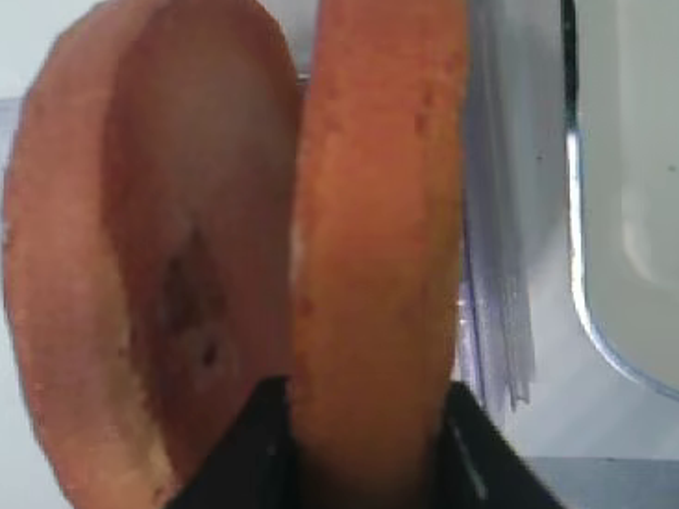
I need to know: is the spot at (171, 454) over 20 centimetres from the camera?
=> No
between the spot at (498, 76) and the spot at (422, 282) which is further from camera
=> The spot at (498, 76)
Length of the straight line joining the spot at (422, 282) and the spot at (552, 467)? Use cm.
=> 45.4 centimetres
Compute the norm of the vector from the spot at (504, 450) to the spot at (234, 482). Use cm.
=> 2.8 centimetres
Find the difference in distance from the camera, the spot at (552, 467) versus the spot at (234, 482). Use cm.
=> 42.4 centimetres
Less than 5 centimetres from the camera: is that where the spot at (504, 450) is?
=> No
